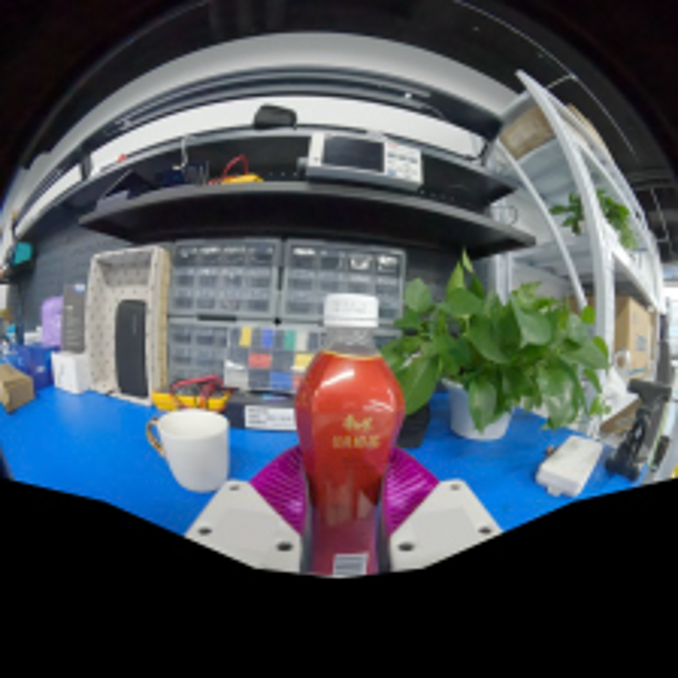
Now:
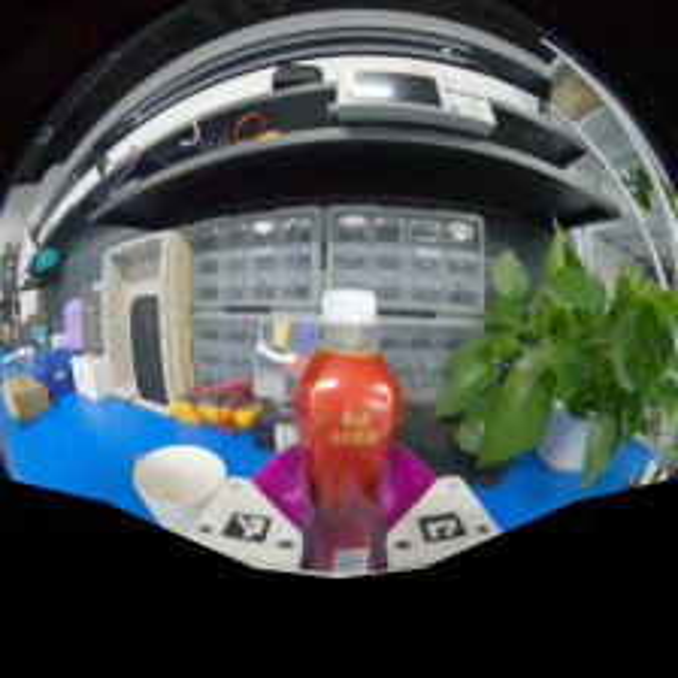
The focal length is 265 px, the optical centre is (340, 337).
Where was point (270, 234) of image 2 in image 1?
[239, 257]
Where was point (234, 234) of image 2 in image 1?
[209, 255]
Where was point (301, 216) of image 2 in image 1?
[265, 245]
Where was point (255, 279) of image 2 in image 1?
[225, 294]
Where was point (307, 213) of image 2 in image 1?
[270, 243]
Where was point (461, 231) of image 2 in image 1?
[387, 262]
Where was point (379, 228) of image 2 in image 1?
[324, 258]
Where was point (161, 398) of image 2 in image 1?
[142, 391]
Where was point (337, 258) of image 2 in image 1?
[290, 280]
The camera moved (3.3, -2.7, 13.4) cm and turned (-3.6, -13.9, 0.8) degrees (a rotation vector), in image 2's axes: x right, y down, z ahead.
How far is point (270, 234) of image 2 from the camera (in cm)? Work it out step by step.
Same point in image 1: (239, 257)
Lens distortion: too large to triangulate
Depth by eye ≈ 43.9 cm
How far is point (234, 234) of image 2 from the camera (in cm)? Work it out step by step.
Same point in image 1: (209, 255)
Lens distortion: too large to triangulate
Depth by eye ≈ 44.6 cm
